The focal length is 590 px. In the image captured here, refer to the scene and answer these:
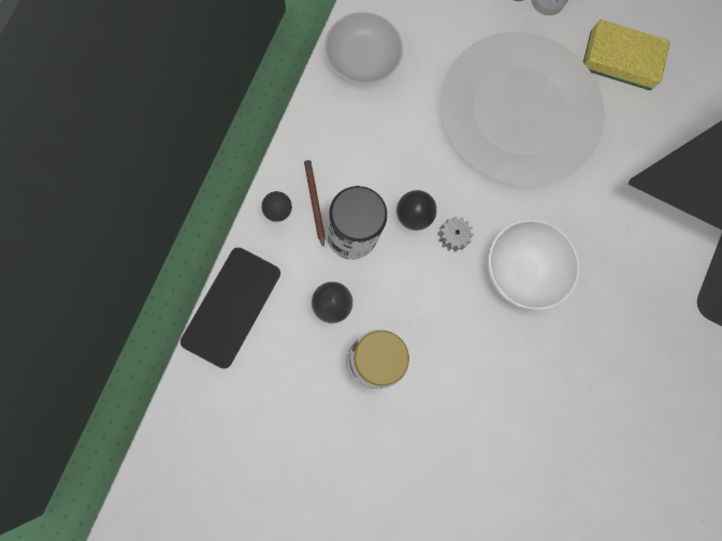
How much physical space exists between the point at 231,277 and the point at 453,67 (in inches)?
18.04

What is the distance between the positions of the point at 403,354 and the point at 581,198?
1.271 ft

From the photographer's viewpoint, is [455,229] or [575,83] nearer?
[455,229]

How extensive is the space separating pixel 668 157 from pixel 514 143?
0.766ft

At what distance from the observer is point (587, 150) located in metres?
0.899

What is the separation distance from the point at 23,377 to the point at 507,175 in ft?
3.150

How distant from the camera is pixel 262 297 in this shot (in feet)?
2.677

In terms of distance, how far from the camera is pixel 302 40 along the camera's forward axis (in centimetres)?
186.2

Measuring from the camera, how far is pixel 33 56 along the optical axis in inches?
30.86

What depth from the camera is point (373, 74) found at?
900 mm

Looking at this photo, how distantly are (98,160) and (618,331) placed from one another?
91.8 cm

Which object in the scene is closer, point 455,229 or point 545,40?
point 455,229

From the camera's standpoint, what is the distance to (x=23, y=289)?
991 millimetres

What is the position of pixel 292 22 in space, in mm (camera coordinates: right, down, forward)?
(-216, -785, 1871)

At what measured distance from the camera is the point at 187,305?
166.9 cm

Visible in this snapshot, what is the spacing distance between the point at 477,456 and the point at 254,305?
1.200 ft

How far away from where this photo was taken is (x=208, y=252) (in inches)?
67.09

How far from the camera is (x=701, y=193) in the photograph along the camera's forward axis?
75.1 cm

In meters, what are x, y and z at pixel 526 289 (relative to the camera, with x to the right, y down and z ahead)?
(0.235, 0.027, 0.858)

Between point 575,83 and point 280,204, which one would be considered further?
point 575,83

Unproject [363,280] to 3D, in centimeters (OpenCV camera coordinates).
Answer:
(0.3, 1.5, 84.3)
